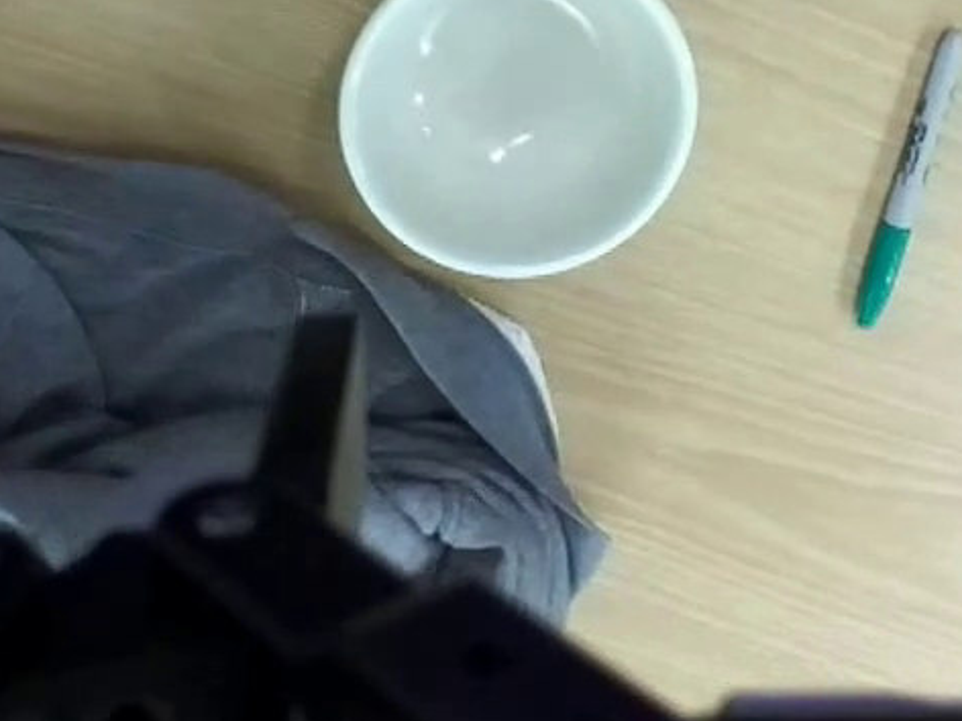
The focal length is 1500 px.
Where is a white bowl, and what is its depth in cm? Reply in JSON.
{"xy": [518, 76], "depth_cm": 58.5}
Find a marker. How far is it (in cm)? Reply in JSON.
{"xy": [889, 243], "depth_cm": 62.1}
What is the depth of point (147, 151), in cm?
59.6
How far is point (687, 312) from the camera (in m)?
0.647
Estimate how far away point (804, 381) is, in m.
0.667
